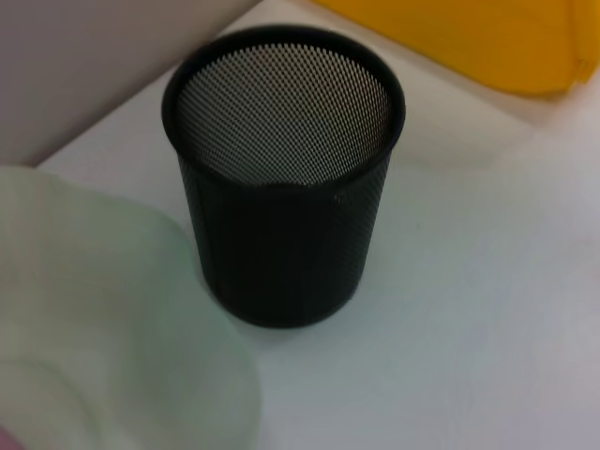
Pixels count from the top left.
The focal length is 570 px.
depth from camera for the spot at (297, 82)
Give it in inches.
~9.3in
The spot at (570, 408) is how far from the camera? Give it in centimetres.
~24.3cm
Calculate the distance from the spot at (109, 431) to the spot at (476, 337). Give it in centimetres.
~16.2cm
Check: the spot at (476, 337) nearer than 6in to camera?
Nope
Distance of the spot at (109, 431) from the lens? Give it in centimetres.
~22.6cm
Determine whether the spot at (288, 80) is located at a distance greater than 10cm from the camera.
Yep
